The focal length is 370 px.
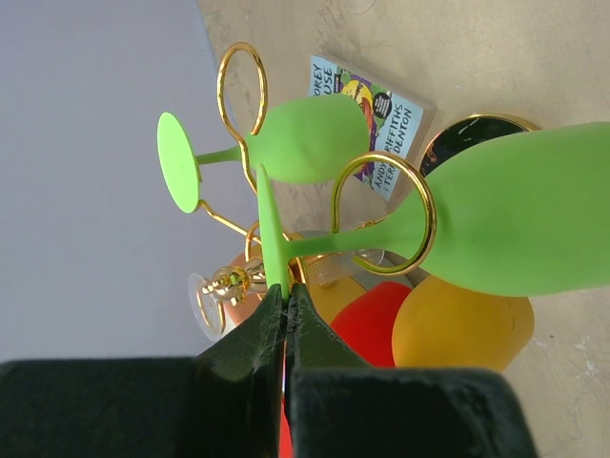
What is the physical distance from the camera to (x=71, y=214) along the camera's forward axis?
1.996ft

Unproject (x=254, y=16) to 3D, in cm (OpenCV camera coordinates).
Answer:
(-9.6, -37.7, 64.4)

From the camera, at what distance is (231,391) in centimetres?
4.4

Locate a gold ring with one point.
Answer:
[386,215]

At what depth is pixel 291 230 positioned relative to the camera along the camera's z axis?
2.371ft

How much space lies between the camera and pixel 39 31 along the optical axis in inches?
25.01

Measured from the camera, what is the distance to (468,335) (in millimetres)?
235

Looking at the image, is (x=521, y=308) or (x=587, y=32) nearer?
(x=521, y=308)

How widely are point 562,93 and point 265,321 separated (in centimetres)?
37.2

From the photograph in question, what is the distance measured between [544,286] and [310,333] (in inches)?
4.48

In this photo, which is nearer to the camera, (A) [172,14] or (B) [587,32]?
(B) [587,32]

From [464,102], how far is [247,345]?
16.09 inches

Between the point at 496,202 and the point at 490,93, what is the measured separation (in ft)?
0.987

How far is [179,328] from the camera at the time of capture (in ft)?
2.176

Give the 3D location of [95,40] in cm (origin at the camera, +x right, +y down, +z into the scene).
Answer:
(-39.9, -35.7, 68.3)

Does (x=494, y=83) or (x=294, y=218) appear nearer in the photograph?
(x=494, y=83)

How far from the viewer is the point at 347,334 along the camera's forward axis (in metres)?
0.308

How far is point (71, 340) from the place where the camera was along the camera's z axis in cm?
57.4

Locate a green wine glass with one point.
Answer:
(514,210)
